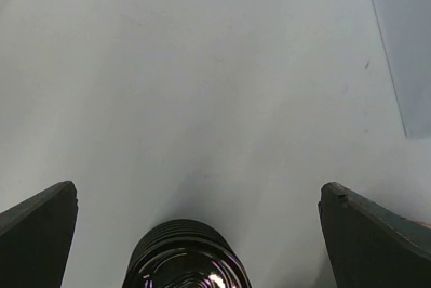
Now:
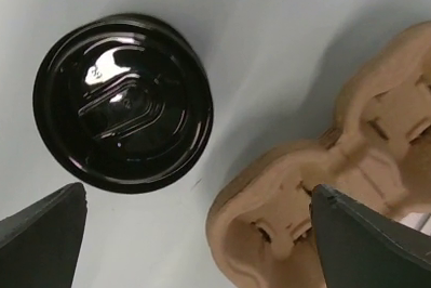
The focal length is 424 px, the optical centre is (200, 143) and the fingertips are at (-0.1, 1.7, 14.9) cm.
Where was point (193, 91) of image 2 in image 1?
[236, 281]
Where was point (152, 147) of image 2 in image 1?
out of view
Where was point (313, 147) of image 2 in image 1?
out of view
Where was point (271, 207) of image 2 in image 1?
out of view
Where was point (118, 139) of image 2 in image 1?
out of view
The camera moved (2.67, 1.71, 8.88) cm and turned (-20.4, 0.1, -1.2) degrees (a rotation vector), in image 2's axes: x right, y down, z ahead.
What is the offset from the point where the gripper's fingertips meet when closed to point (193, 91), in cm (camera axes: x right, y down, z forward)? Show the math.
In image 1: (236, 281)
Lens distortion: small
With the camera's turn undone = (236, 281) rotated by (20.4, -0.1, 1.2) degrees = (232, 126)
Parallax in x = 232 − 193 = 39 px
Pixels from centre = 232 − 200 = 32 px
Depth = (focal length × move right − pixels from centre × move ahead) / parallax = (424 × 2.67 − 32 × 8.88) / 39 = (1132.08 − 284.16) / 39 = 847.92 / 39 = 21.7 cm
Right of the camera = (x − centre x) × depth / focal length = (193 − 200) × 21.7 / 424 = -0.4 cm
Down from the camera = (y − centre y) × depth / focal length = (91 − 143) × 21.7 / 424 = -2.7 cm
From the fingertips = (right, down, depth) − fingertips = (-0.4, -2.7, 21.7) − (-0.1, 1.7, 14.9) = (-0.3, -4.4, 6.8) cm
Would closing now pinch that exact spot? no
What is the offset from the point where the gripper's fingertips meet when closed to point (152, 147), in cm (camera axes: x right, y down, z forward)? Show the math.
In image 1: out of view, so can't triangulate
Depth by eye ≈ 22.7 cm
Right of the camera = (x − centre x) × depth / focal length = (152 − 200) × 22.7 / 424 = -2.6 cm
Down from the camera = (y − centre y) × depth / focal length = (147 − 143) × 22.7 / 424 = 0.2 cm
From the fingertips = (right, down, depth) − fingertips = (-2.6, 0.2, 22.7) − (-0.1, 1.7, 14.9) = (-2.5, -1.5, 7.8) cm
Would closing now pinch that exact spot? no
